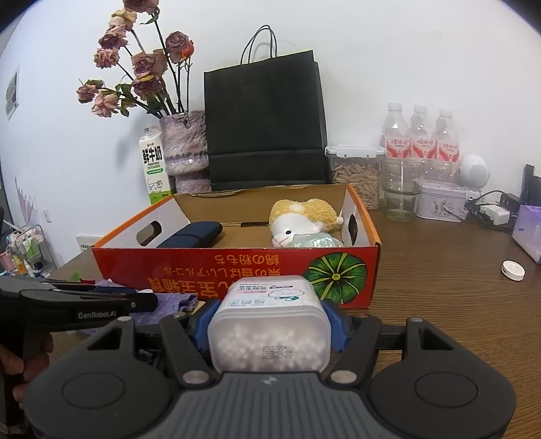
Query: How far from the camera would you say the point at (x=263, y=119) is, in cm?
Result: 46.8 cm.
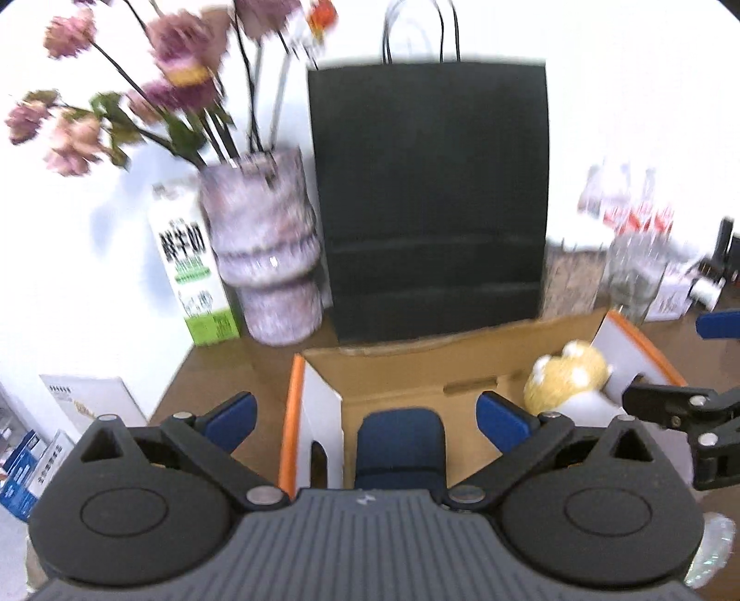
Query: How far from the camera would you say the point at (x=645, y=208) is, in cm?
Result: 40.0 cm.
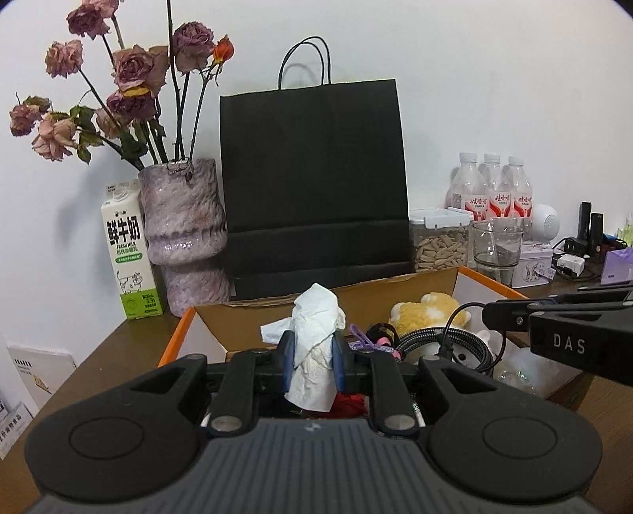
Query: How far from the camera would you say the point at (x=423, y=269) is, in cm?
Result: 43.6 cm.
